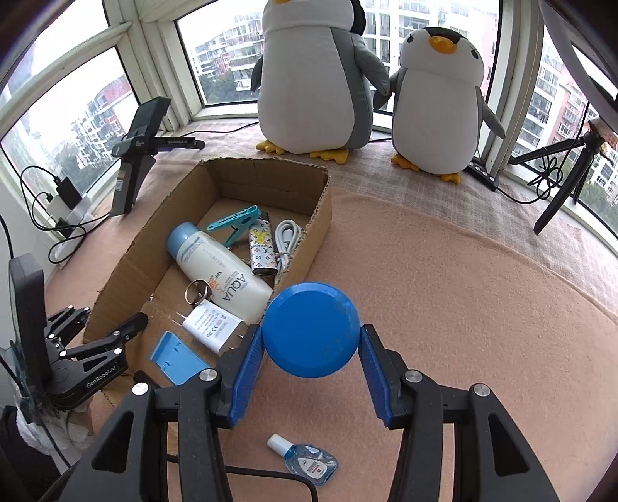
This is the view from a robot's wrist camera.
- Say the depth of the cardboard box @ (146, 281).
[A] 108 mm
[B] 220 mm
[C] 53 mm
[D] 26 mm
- [B] 220 mm
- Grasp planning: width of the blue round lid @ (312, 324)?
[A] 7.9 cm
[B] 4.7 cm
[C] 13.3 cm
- [B] 4.7 cm
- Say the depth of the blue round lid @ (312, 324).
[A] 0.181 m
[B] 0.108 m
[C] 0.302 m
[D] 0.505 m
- [B] 0.108 m
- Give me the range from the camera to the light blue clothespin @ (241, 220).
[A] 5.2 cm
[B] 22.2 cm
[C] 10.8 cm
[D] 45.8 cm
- [B] 22.2 cm
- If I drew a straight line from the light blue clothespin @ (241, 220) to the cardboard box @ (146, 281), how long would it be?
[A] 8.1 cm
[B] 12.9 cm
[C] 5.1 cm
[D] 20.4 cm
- [B] 12.9 cm
